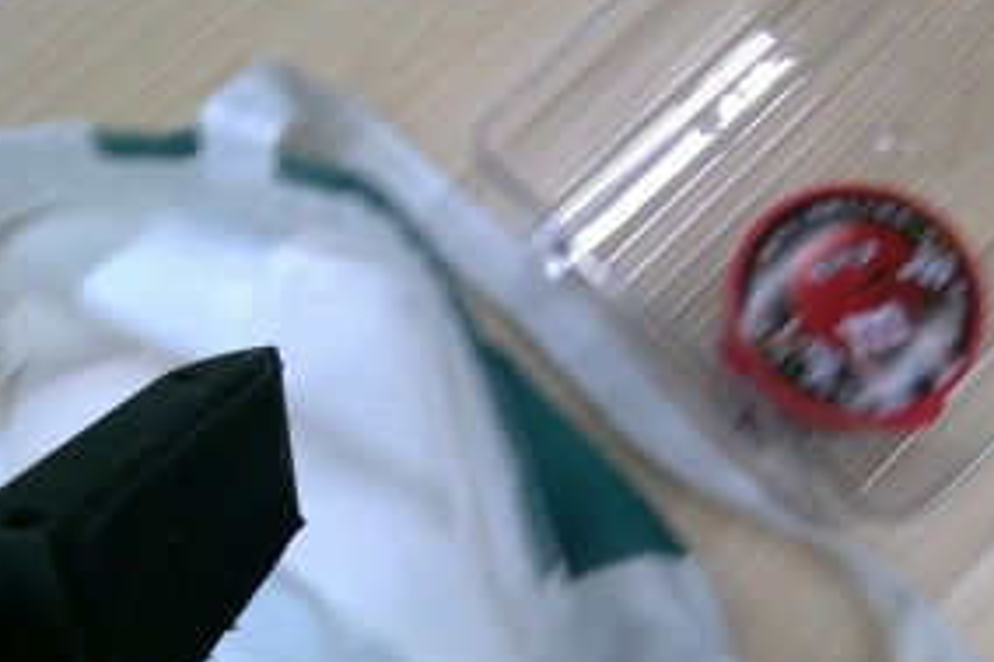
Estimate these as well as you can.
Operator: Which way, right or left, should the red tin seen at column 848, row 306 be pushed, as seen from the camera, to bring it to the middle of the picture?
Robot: left
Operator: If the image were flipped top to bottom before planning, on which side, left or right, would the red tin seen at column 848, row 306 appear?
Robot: right
